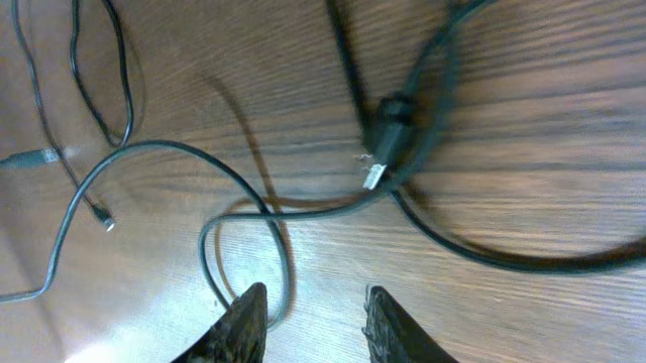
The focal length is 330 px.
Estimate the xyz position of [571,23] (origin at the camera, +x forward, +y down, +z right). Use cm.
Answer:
(8.1, -3.9, 6.2)

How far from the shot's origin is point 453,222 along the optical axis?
0.372ft

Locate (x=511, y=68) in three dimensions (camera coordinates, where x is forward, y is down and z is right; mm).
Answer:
(90, -31, 53)

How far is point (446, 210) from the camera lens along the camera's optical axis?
4.48 inches

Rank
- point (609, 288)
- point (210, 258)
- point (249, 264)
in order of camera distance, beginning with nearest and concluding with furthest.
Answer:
point (609, 288), point (249, 264), point (210, 258)

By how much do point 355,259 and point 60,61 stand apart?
0.29 m

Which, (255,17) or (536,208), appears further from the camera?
(255,17)

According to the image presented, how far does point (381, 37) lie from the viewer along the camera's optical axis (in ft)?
0.36

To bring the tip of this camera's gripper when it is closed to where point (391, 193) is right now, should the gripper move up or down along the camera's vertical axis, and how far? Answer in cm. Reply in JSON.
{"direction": "up", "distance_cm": 3.0}

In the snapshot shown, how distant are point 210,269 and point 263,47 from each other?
0.15 meters

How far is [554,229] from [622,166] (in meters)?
0.02

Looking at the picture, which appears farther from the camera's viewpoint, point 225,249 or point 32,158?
point 32,158

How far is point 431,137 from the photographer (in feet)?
0.36

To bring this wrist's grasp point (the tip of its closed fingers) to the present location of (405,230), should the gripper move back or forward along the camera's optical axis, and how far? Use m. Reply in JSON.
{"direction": "forward", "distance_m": 0.031}

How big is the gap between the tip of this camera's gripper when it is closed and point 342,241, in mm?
53

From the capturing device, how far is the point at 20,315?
0.72 meters

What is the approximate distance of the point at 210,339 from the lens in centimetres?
6.2

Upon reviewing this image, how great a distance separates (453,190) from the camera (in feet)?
0.36

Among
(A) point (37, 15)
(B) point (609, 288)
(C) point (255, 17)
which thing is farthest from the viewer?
(A) point (37, 15)

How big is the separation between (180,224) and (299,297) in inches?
4.22

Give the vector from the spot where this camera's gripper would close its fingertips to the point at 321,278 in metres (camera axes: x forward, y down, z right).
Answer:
(0.066, 0.014, 0.001)

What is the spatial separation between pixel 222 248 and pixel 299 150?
9.9cm

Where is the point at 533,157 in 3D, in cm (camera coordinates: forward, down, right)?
(9.4, -0.7, 6.1)

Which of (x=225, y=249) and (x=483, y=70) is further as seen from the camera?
(x=225, y=249)

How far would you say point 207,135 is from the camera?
181 millimetres

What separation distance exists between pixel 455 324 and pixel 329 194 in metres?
0.07

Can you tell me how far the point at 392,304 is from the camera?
79 mm
